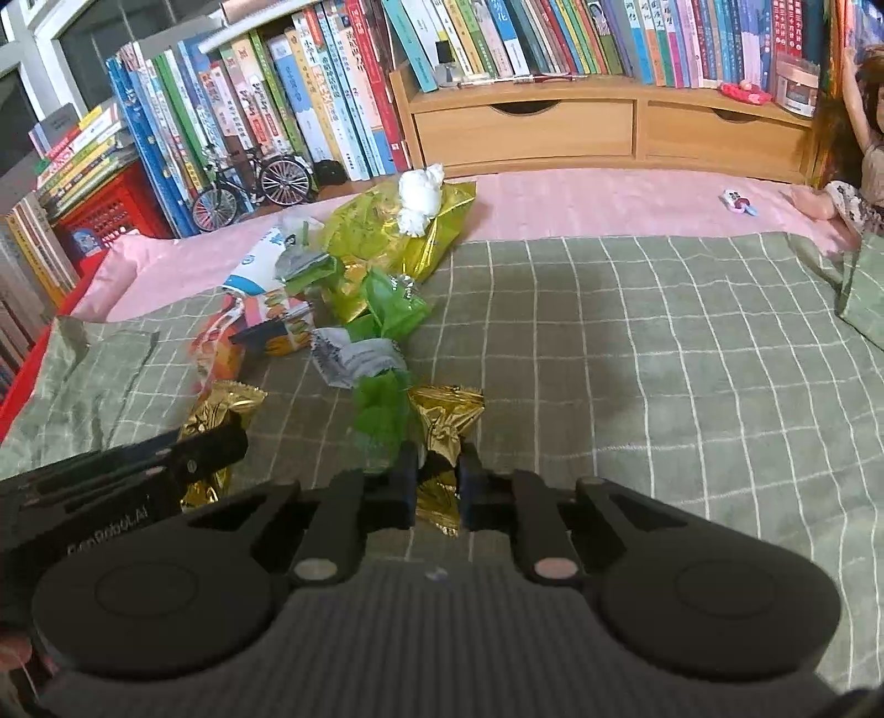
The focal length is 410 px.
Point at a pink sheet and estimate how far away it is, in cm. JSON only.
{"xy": [142, 275], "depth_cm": 44.6}
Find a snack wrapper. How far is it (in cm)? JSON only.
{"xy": [360, 233], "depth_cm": 29.6}
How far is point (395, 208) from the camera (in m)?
0.29
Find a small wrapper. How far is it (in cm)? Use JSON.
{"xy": [449, 410], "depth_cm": 13.9}
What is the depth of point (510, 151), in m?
0.39
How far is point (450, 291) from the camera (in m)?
0.28
